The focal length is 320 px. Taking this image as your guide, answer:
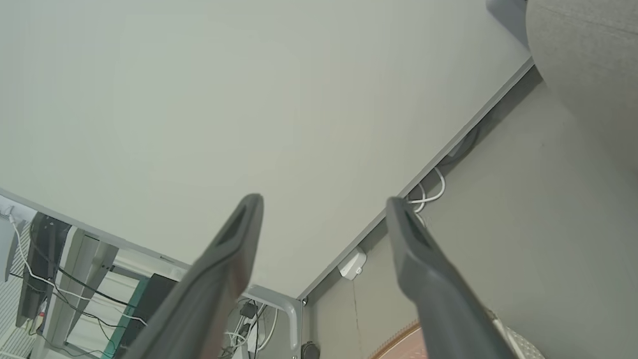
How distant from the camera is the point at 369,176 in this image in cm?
76.6

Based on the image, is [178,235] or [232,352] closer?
[178,235]

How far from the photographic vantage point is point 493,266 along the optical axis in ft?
1.866

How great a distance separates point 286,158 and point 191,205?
0.911 feet

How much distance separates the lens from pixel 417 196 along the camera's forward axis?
0.849 meters

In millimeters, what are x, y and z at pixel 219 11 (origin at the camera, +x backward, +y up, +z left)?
(-564, 299, 178)

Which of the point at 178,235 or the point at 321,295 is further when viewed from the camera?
the point at 321,295

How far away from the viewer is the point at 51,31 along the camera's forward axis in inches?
22.28

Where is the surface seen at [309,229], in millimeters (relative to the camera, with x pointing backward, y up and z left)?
(-847, -136, 26)

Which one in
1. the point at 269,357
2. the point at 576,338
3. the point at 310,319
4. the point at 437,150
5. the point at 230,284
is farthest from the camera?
the point at 269,357

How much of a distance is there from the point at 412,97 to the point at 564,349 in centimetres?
50.9

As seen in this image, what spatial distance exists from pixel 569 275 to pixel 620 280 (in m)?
0.066

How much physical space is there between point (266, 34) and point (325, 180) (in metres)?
0.342

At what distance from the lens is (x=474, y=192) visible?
69.4 centimetres

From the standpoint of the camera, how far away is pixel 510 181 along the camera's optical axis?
626mm

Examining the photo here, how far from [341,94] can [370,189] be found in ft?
0.847

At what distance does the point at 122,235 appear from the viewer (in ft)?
2.725

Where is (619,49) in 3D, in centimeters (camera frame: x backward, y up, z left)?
(-21.3, 9.5, -21.9)

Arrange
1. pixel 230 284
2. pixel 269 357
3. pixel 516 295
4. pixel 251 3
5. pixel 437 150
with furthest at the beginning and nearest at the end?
1. pixel 269 357
2. pixel 437 150
3. pixel 251 3
4. pixel 516 295
5. pixel 230 284

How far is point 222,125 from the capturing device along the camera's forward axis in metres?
0.679

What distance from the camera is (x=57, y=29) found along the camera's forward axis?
0.564m

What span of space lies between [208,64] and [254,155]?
21.0 centimetres

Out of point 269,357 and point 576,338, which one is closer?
point 576,338
